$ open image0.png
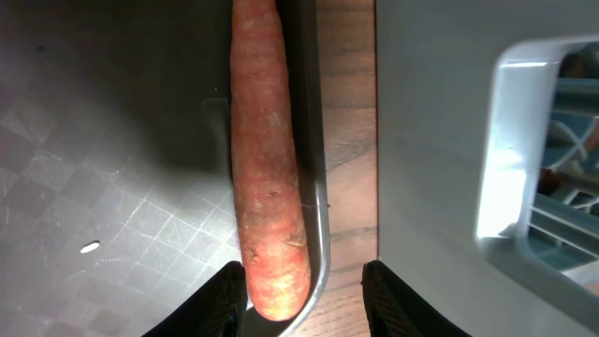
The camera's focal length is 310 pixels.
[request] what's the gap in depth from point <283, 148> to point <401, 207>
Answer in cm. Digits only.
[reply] 2.6
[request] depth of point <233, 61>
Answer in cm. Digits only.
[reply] 10.0
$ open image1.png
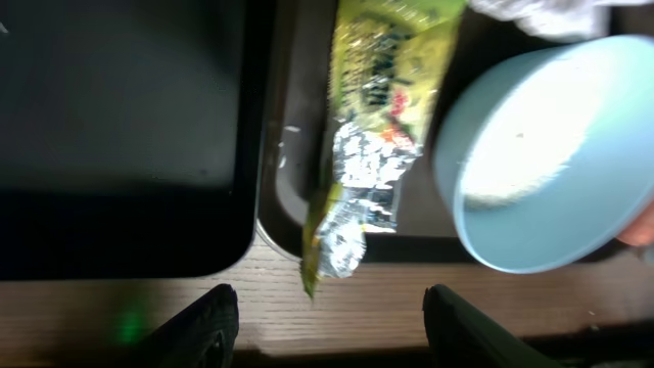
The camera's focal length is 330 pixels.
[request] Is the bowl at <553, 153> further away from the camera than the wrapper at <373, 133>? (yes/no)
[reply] yes
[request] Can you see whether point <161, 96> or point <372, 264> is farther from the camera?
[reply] point <372, 264>
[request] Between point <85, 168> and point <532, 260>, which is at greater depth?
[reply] point <532, 260>
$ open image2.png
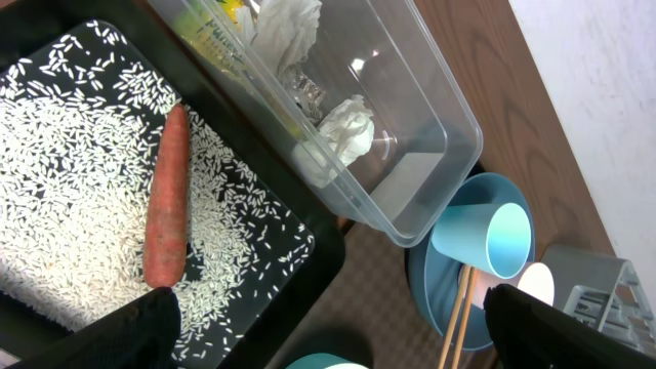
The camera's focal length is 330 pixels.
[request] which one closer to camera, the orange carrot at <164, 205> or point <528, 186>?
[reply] orange carrot at <164, 205>
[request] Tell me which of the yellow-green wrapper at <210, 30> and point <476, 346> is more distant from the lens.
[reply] point <476, 346>
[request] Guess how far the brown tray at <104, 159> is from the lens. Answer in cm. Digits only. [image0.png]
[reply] 10.9
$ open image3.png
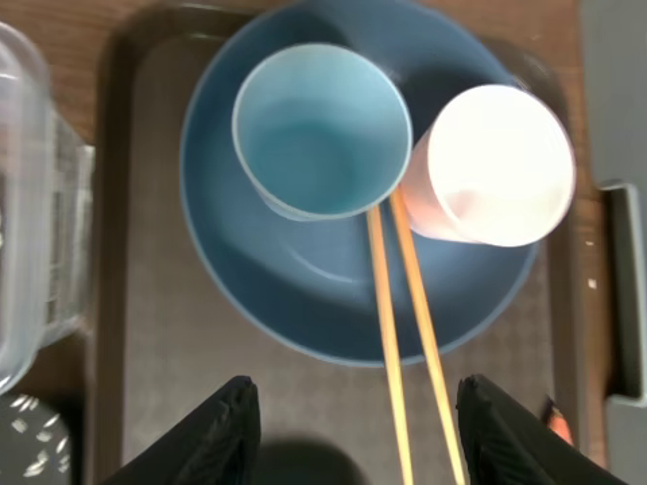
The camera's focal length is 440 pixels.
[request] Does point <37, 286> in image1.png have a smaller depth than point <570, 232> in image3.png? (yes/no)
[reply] yes
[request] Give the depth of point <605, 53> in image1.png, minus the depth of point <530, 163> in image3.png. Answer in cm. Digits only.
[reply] -7.3
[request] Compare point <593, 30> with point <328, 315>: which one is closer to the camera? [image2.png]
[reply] point <328, 315>
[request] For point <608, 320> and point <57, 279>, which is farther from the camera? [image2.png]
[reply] point <608, 320>
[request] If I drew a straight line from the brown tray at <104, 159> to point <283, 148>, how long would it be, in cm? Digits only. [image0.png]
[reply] 6.5
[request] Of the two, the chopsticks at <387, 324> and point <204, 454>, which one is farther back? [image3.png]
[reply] chopsticks at <387, 324>
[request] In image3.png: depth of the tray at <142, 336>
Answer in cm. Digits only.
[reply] 24.9
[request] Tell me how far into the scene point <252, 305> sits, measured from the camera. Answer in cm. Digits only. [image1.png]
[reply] 21.6
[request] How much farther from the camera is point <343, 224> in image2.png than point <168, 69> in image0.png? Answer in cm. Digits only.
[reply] 23.0
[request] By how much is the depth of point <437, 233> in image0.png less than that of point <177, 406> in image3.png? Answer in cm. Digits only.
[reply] 13.7
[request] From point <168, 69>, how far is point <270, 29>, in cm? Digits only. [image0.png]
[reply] 3.9
